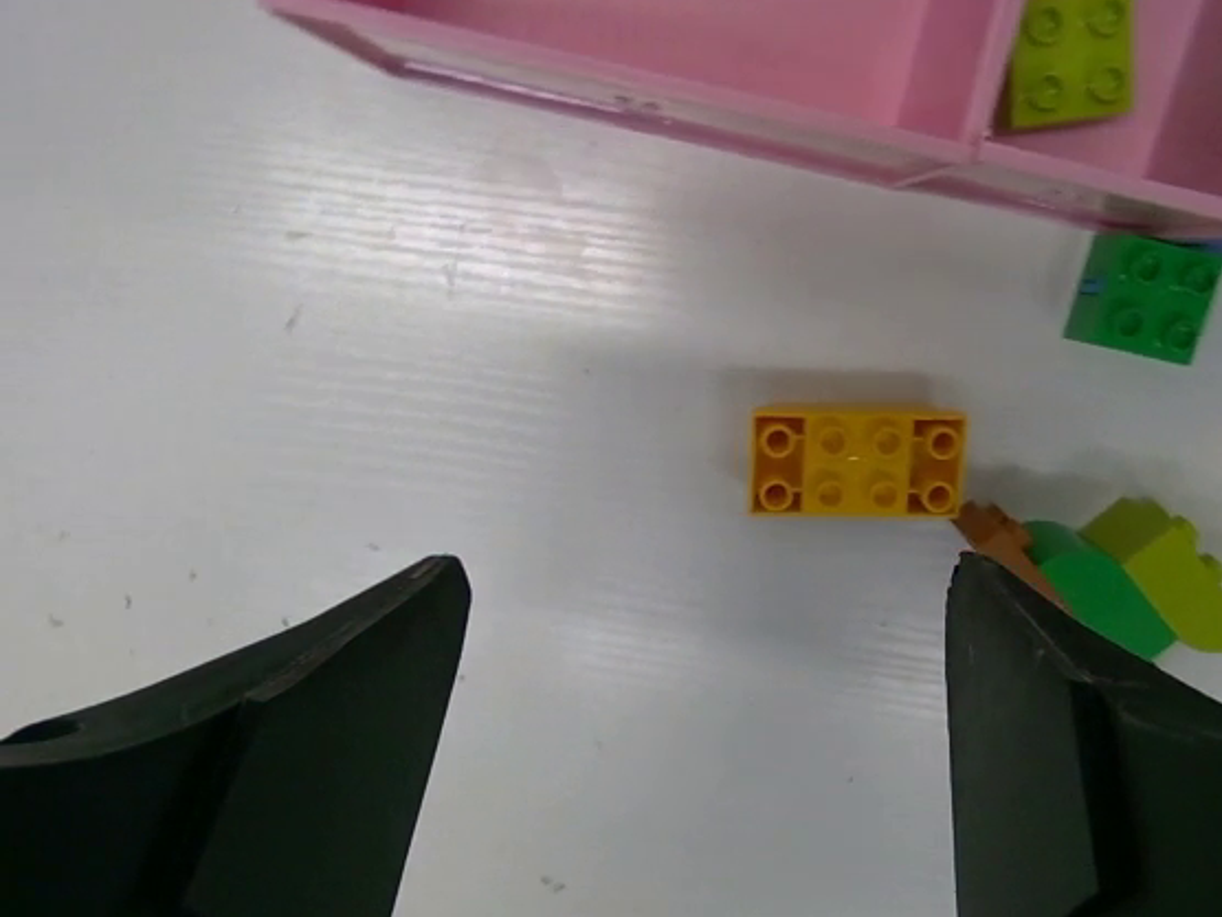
<question>What's the green lego at pixel (1146, 300)'s width?</question>
<answer>About 35 millimetres, judging by the image.</answer>
<question>Checking: how far is the green lego at pixel (1146, 300) from my camera right now?</question>
<answer>242 millimetres, roughly.</answer>
<question>what is distance of the narrow pink bin at pixel (838, 60) to the camera</question>
<answer>Approximately 242 millimetres.</answer>
<question>Find the real distance, not the image one, between the narrow pink bin at pixel (838, 60) and the green lego at pixel (1146, 300).</question>
<answer>110 millimetres</answer>
